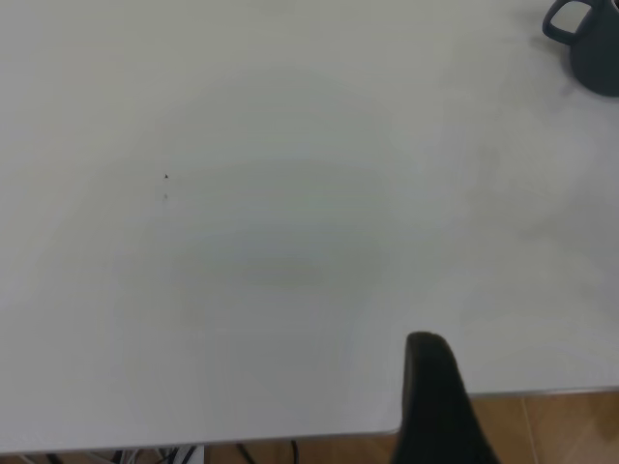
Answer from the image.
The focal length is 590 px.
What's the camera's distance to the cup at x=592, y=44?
53.7 centimetres.
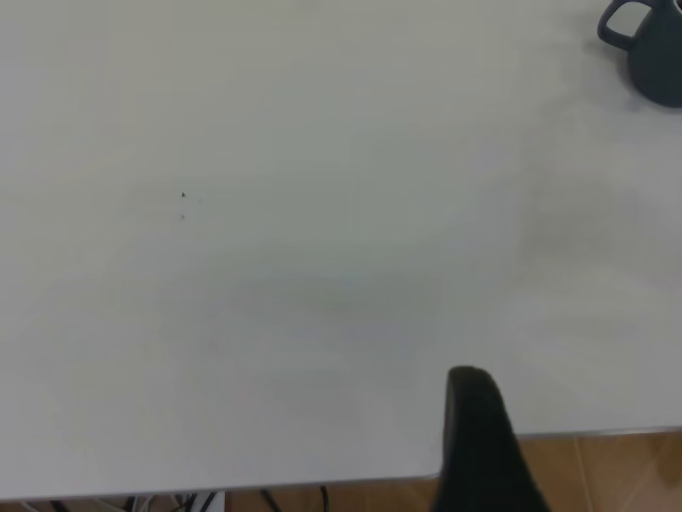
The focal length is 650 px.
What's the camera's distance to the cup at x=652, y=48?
53.6 centimetres.
